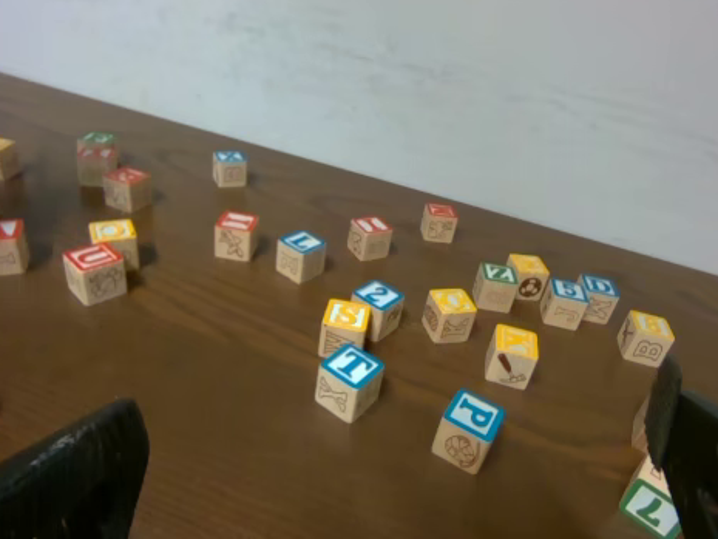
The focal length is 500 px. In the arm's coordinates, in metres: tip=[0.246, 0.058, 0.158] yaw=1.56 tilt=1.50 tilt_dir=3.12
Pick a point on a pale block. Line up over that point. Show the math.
Pale block: at (375, 294)
Going straight down, the gripper lands: below the image
Offset right in the image ≈ 0.003 m
Offset up in the image ≈ 0.248 m
Image right, in the arm's axes = (cos(yaw), sin(yaw)) = (cos(1.56), sin(1.56)) = (0.011, 1.000)
Image up, in the arm's axes = (-sin(yaw), cos(yaw)) = (-1.000, 0.011)
Move = offset right × image right + offset up × image up = 0.003 × (0.011, 1.000) + 0.248 × (-1.000, 0.011) = (-0.248, 0.006) m
Target = tip + move = (0.246, 0.058) + (-0.248, 0.006) = (-0.002, 0.064) m
Distance to move = √((-0.248)² + 0.006²) = 0.248 m
Lined up to begin with (within 0.02 m)? 0.248 ≥ 0.02, so no
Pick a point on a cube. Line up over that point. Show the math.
Cube: at (352, 369)
Going straight down, the gripper lands: below the image
Offset right in the image ≈ -0.007 m
Offset up in the image ≈ 0.166 m
Image right, in the arm's axes = (cos(yaw), sin(yaw)) = (cos(1.56), sin(1.56)) = (0.011, 1.000)
Image up, in the arm's axes = (-sin(yaw), cos(yaw)) = (-1.000, 0.011)
Move = offset right × image right + offset up × image up = -0.007 × (0.011, 1.000) + 0.166 × (-1.000, 0.011) = (-0.166, -0.005) m
Target = tip + move = (0.246, 0.058) + (-0.166, -0.005) = (0.080, 0.053) m
Distance to move = √((-0.166)² + (-0.005)²) = 0.166 m
Lined up to begin with (within 0.02 m)? 0.166 ≥ 0.02, so no
